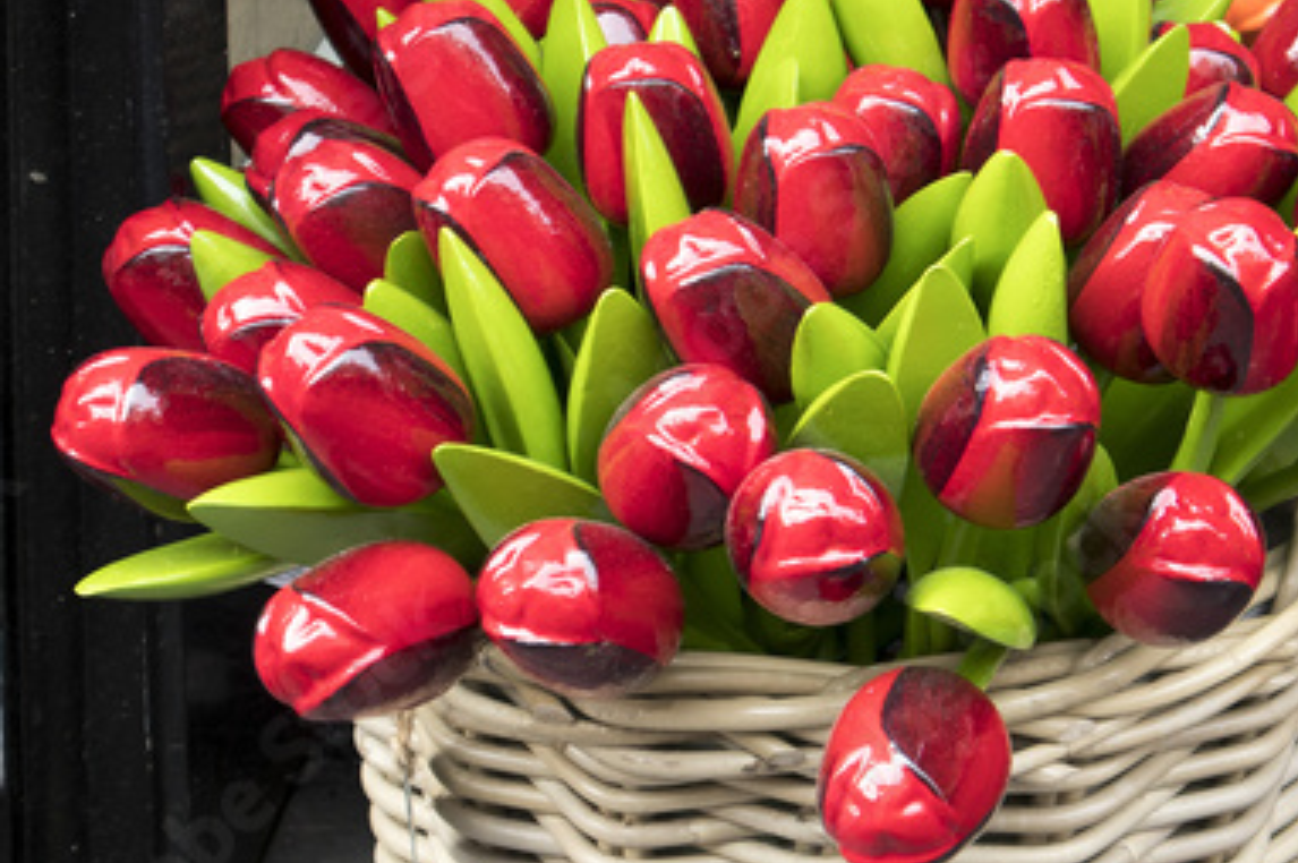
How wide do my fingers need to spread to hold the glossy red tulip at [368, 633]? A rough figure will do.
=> That'd be about 4 cm.
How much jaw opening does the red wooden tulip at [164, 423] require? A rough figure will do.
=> About 4 cm.
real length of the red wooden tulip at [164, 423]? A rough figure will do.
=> Roughly 6 cm at its longest.
